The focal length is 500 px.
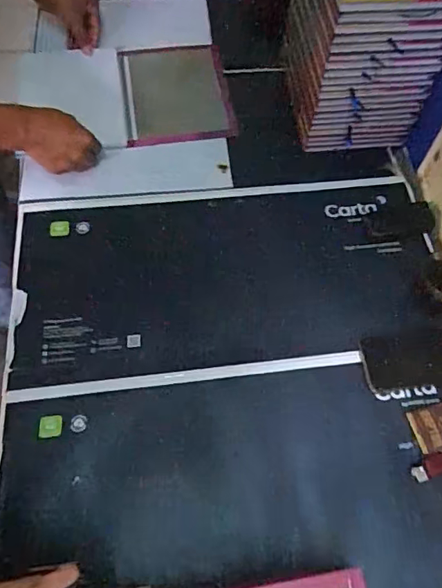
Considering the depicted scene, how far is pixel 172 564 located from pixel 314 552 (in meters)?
0.17

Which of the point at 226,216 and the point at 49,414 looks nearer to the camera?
the point at 49,414

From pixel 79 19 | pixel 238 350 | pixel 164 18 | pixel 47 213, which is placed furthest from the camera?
pixel 164 18

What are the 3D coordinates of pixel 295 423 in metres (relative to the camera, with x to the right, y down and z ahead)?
(0.097, 0.165, 0.648)

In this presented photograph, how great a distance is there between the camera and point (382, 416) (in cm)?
65.0

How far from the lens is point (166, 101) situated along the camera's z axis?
1.07 m

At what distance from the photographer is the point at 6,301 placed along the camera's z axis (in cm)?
106.5

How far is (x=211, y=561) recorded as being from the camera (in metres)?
0.60

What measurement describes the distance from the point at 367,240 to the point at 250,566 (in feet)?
1.62

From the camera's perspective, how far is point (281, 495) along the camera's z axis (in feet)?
2.05

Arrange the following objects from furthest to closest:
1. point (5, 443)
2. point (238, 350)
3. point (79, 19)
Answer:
point (79, 19), point (238, 350), point (5, 443)

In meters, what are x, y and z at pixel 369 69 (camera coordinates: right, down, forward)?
(0.228, -0.346, 0.742)

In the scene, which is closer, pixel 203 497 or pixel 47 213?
pixel 203 497

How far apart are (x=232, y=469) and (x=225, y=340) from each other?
169 millimetres

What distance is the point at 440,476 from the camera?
0.61 meters

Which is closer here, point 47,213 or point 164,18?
point 47,213

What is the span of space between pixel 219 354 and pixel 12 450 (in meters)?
0.27

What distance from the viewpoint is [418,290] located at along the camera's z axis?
0.76 m

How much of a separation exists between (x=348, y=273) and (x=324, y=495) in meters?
0.33

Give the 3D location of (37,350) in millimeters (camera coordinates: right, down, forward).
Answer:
(-242, 74, 680)

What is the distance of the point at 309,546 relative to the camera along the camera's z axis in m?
0.60

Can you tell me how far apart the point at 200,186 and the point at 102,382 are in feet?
1.14

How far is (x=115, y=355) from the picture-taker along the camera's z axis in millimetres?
677
